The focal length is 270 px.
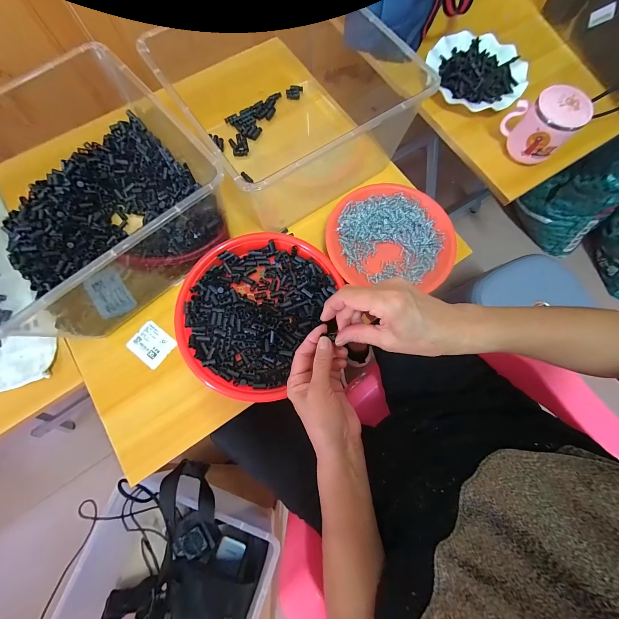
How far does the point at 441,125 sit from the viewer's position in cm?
50.8

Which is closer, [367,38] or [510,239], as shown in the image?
[367,38]

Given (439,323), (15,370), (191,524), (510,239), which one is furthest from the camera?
(510,239)

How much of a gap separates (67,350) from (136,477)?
0.209 metres

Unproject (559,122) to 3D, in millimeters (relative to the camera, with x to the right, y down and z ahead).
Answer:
(376, -281, 411)

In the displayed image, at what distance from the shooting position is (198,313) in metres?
0.392

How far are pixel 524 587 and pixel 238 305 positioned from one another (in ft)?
1.249

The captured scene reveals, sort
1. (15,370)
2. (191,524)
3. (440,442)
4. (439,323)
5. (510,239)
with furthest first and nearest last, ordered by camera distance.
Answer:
(510,239)
(191,524)
(15,370)
(440,442)
(439,323)

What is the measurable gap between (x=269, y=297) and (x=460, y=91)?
0.508 m

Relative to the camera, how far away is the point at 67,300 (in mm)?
365

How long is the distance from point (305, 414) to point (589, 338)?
28.9cm

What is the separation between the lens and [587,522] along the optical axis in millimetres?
194

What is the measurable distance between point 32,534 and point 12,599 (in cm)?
18.2

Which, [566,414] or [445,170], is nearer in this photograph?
[566,414]

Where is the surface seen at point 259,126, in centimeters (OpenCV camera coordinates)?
(-9.2, -33.3, 49.9)

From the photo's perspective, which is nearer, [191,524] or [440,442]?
[440,442]

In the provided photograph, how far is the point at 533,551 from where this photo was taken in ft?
0.634

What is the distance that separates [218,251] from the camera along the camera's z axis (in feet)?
1.347

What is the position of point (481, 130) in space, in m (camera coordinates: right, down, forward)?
(0.310, -0.323, 0.494)

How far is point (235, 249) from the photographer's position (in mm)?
420

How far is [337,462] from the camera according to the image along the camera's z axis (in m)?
0.277

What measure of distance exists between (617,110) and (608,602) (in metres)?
0.730

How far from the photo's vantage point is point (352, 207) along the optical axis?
1.430 ft
